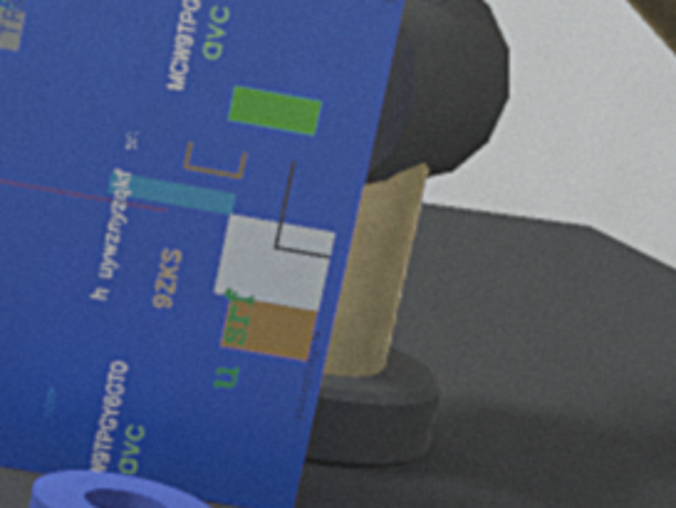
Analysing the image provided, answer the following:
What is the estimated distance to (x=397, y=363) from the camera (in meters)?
1.08

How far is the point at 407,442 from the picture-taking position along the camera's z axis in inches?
40.48

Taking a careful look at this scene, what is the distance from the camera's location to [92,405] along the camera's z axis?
0.91m

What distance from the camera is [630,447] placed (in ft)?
3.82

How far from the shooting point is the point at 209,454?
36.08 inches

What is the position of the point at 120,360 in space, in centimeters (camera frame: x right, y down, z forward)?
(-8.5, 4.2, 90.3)

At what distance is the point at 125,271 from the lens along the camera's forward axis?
2.937ft

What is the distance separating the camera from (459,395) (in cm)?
119.3

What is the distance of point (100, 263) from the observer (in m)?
0.89
